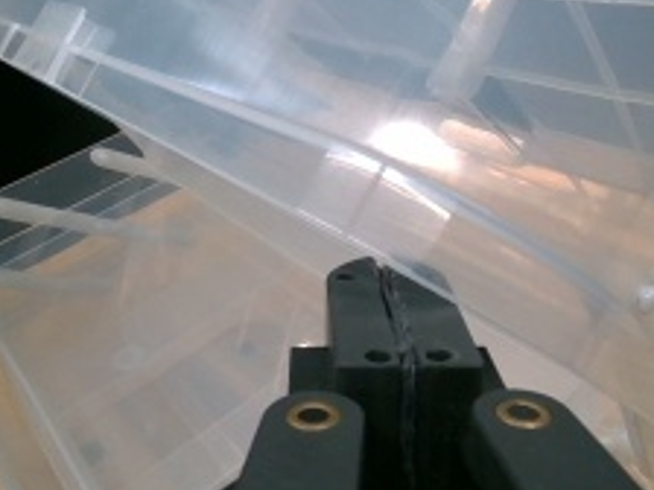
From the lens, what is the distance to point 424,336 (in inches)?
3.30

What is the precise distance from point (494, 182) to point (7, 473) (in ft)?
0.868

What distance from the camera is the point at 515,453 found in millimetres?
61

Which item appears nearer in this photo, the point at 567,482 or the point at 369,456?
the point at 567,482

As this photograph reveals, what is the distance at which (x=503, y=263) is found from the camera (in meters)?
0.092

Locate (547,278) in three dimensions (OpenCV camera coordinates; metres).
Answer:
(0.032, 0.005, 0.092)

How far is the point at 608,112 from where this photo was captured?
105 mm

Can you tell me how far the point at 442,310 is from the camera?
92 mm

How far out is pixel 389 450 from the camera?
0.078 m

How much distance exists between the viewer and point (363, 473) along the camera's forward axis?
0.203ft

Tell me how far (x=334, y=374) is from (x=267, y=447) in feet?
0.060

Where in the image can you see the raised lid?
(442, 103)

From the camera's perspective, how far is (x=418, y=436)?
0.078 meters

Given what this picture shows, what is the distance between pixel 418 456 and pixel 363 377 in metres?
0.012

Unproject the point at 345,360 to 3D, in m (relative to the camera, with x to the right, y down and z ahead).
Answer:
(0.002, 0.014, 0.079)

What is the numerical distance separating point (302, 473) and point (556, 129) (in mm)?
75
